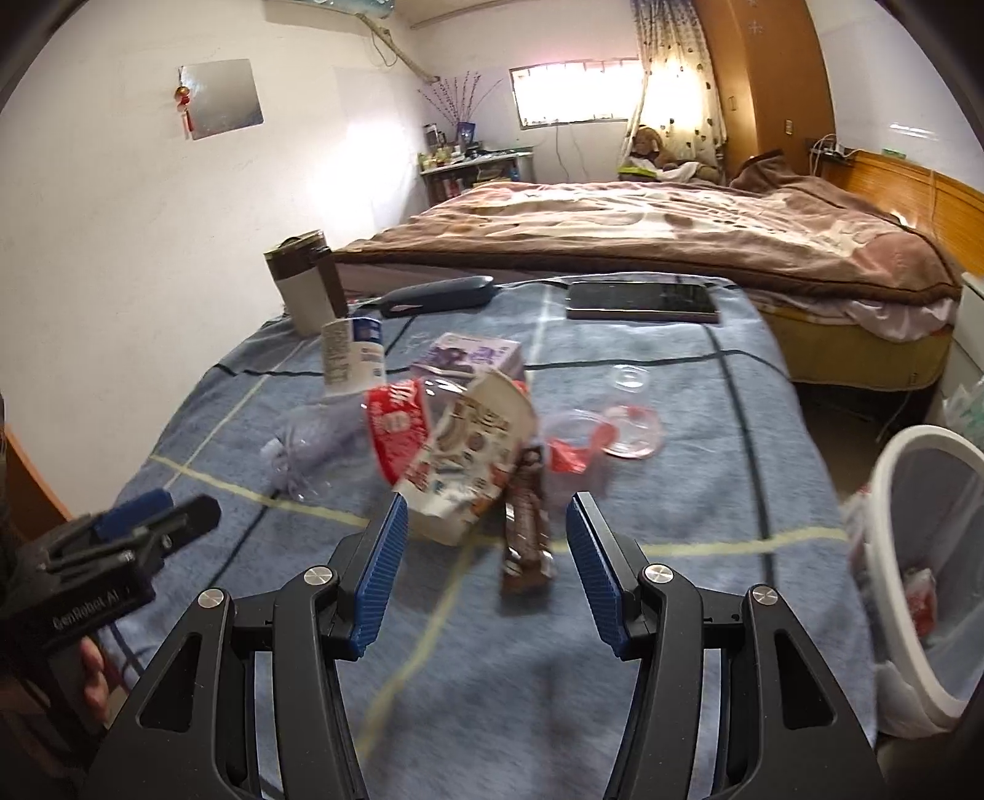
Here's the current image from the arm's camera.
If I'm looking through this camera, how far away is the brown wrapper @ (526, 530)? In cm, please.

That's 17.6 cm.

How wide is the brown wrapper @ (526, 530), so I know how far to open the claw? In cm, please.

I'd estimate 2.1 cm.

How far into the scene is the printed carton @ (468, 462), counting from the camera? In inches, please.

Looks like 6.9 in.

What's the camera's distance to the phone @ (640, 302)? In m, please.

0.349 m, roughly.

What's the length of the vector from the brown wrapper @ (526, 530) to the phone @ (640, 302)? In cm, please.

~27.6 cm

